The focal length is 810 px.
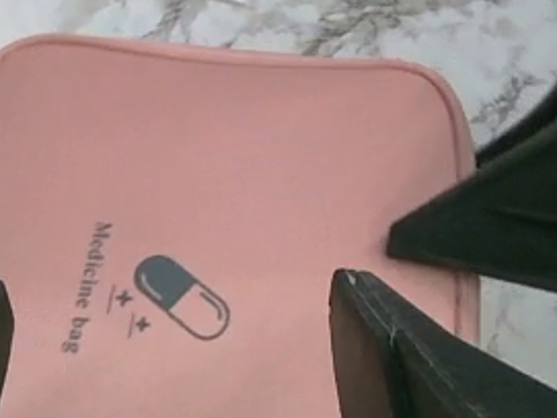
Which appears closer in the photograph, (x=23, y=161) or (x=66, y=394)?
(x=66, y=394)

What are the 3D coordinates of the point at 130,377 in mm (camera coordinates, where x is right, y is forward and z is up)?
(-51, 274, -58)

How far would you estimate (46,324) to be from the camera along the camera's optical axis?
28.1cm

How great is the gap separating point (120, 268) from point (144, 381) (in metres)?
0.044

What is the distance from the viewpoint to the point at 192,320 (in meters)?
0.286

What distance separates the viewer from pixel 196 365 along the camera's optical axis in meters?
0.278

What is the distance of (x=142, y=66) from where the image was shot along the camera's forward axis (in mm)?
345

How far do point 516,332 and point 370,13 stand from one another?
0.267 metres

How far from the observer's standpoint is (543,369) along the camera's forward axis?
0.580 m

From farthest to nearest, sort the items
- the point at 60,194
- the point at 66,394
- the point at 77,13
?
the point at 77,13 → the point at 60,194 → the point at 66,394

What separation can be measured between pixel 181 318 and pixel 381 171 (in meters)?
0.098

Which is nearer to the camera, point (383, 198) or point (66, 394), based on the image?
point (66, 394)

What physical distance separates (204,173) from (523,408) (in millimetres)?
240

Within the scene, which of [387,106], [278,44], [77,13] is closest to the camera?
[387,106]

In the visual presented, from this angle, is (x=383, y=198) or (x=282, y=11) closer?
(x=383, y=198)

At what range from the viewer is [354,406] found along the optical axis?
13.1 cm

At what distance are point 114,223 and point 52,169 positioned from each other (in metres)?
0.036

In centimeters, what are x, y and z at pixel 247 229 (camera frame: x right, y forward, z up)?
(-1.2, 30.5, -0.8)

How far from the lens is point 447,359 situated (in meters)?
0.101

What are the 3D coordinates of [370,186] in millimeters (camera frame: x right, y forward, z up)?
(35, 317, 9)

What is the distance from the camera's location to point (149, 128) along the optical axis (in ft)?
1.075

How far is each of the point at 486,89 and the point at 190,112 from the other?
1.322ft

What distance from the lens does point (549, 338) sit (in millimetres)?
596
